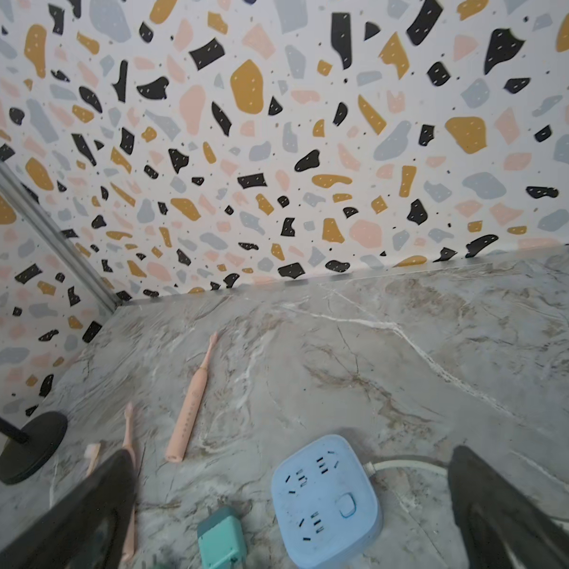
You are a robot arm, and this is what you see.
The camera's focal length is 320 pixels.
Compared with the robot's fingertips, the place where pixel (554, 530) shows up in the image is lower.
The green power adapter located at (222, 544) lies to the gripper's left.
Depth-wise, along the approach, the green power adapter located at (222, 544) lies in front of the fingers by 11.4 centimetres.
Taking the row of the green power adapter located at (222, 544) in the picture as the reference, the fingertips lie above it.
